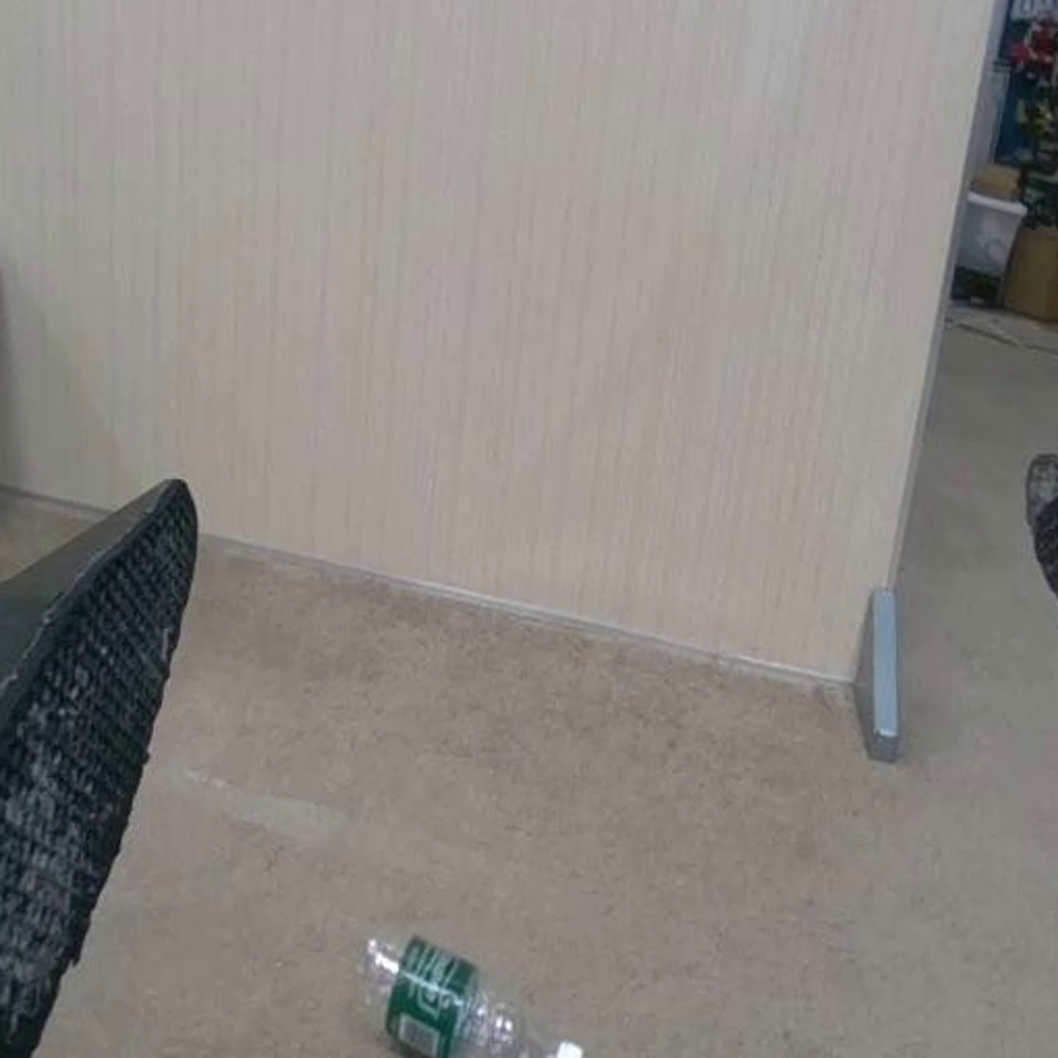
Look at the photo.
**How far should the jaws open to grab the green label located at (x=430, y=994)?**
~5 centimetres.

